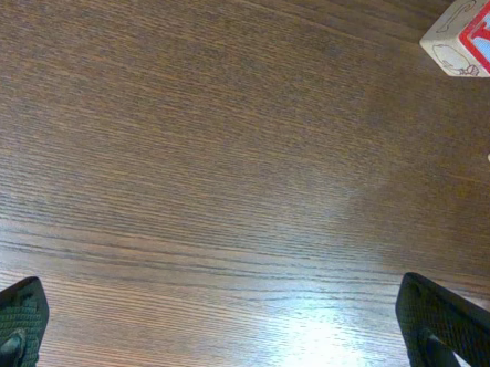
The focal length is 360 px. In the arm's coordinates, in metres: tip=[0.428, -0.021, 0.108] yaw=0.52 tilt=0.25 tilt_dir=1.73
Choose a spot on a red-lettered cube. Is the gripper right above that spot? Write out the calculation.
Red-lettered cube: pixel (482, 30)
Spot straight below the gripper: (205, 181)
Gap right in the image: about 0.131 m
Gap up in the image: about 0.083 m
Image right, in the arm's axes = (cos(yaw), sin(yaw)) = (cos(0.52), sin(0.52)) = (0.868, 0.497)
Image up, in the arm's axes = (-sin(yaw), cos(yaw)) = (-0.497, 0.868)
Move = gap right * image right + gap up * image up = 0.131 * (0.868, 0.497) + 0.083 * (-0.497, 0.868) = (0.072, 0.137) m
Target = tip + move = (0.428, -0.021) + (0.072, 0.137) = (0.500, 0.116) m
Distance to move = sqrt(0.072^2 + 0.137^2) = 0.155 m
Lined up (within 0.02 m)? 0.155 >= 0.02, so no
